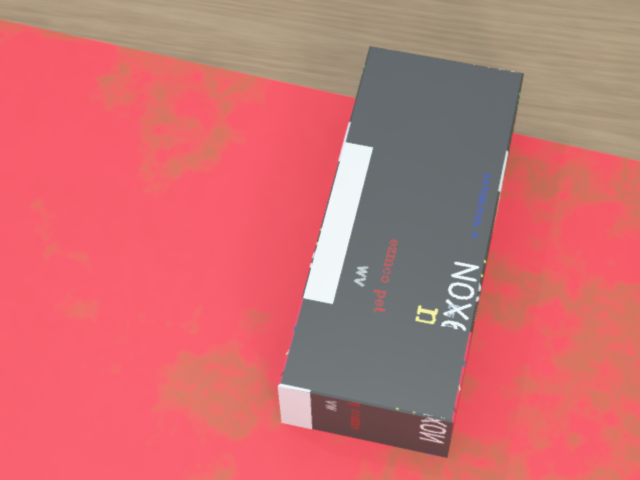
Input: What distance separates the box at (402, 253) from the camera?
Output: ~0.569 metres
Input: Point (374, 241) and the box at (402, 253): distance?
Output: ~0.012 metres
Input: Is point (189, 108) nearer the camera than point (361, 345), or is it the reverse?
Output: Point (361, 345)
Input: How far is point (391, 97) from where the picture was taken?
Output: ~0.606 metres
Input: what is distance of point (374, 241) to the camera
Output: ~0.572 metres
